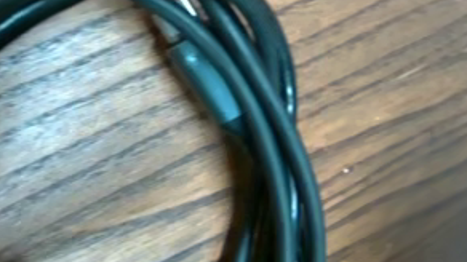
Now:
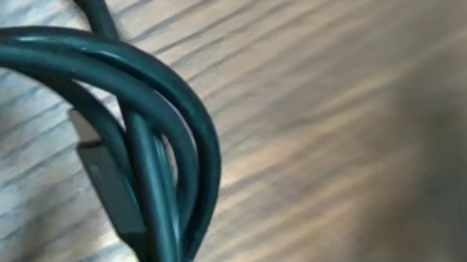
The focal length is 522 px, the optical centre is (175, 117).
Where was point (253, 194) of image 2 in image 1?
[402, 137]
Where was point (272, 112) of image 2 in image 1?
[437, 38]
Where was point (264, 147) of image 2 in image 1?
[422, 81]
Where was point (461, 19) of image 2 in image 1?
out of view
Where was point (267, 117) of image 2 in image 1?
[431, 44]
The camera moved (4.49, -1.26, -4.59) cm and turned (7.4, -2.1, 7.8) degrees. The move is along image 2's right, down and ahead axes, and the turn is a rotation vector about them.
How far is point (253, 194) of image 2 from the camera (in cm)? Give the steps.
Match in image 1: (402, 137)
Lens distortion: small
Corrected for the turn = (402, 137) rotated by (-7.4, 2.1, -7.8) degrees = (433, 173)
Parallax in x = 433 - 253 = 180 px
Pixels from centre = 433 - 175 = 258 px
Depth = (focal length * move right - pixels from centre * move ahead) / parallax = (522 * 4.49 - 258 * (-4.59)) / 180 = (2343.78 - (-1184.22)) / 180 = 3528 / 180 = 19.6 cm
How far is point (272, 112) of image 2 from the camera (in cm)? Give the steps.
Match in image 1: (437, 38)
Lens distortion: small
Corrected for the turn = (437, 38) rotated by (-7.4, 2.1, -7.8) degrees = (448, 69)
Parallax in x = 448 - 272 = 176 px
Pixels from centre = 448 - 175 = 273 px
Depth = (focal length * move right - pixels from centre * move ahead) / parallax = (522 * 4.49 - 273 * (-4.59)) / 176 = (2343.78 - (-1253.07)) / 176 = 3596.85 / 176 = 20.4 cm
